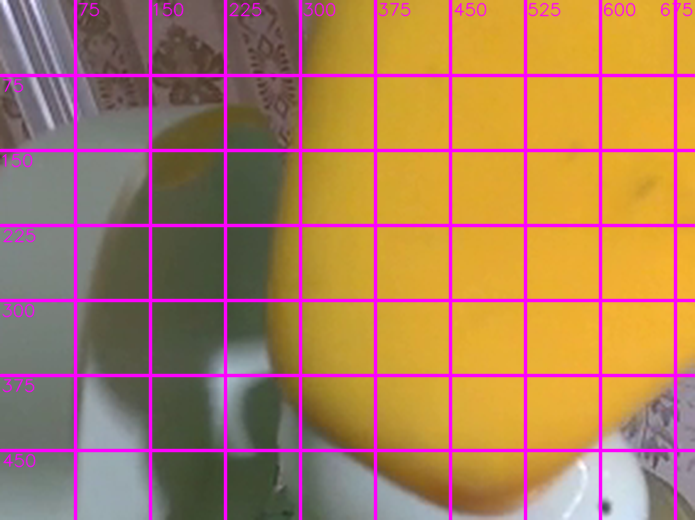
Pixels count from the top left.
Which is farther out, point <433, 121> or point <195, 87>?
point <195, 87>
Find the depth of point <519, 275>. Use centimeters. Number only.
4.1
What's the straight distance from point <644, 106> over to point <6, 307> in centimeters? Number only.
3.1
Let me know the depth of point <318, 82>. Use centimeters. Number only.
4.3
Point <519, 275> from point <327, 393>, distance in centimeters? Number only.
1.1
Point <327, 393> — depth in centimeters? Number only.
4.6
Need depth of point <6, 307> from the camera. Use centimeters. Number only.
4.8
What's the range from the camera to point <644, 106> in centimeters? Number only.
3.7
